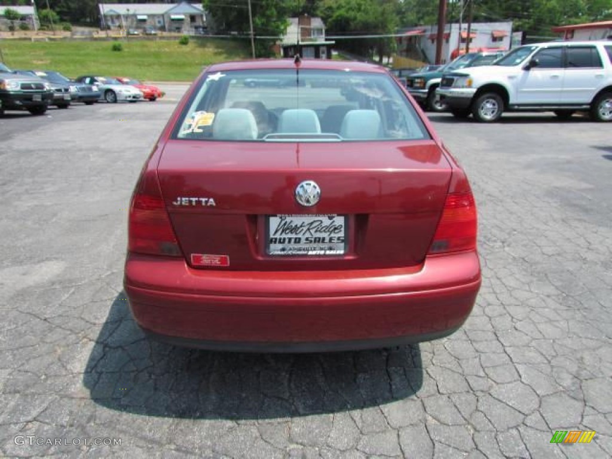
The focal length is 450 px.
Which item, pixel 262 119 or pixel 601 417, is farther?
pixel 262 119

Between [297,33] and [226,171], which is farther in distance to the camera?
[297,33]

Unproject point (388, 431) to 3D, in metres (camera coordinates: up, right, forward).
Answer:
(-0.96, 0.39, 2.12)

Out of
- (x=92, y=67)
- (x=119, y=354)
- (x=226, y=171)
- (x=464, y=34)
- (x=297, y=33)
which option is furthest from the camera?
(x=464, y=34)

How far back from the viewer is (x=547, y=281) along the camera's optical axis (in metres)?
3.53

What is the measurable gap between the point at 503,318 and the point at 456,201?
4.43 ft

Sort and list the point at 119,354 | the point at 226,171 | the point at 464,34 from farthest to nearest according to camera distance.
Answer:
the point at 464,34 > the point at 119,354 > the point at 226,171

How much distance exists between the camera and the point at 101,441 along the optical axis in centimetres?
205

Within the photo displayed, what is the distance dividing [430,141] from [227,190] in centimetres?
118

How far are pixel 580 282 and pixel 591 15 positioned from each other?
95958 millimetres

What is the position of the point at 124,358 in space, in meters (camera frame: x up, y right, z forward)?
(-0.76, -1.07, 2.62)

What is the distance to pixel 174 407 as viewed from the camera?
2.25 meters

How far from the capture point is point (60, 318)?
9.86 feet

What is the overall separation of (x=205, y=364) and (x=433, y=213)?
1537 mm

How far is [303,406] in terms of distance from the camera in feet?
7.47

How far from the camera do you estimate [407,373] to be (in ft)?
8.28

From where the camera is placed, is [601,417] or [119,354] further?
[119,354]

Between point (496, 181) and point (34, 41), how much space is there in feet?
264

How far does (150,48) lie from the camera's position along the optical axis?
2584 inches

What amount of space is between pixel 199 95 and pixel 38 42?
78.3m

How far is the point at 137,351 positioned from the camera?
2695 millimetres

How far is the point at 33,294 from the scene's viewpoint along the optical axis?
3.33 metres

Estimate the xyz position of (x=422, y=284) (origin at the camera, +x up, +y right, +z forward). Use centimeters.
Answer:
(-25, 53, 203)
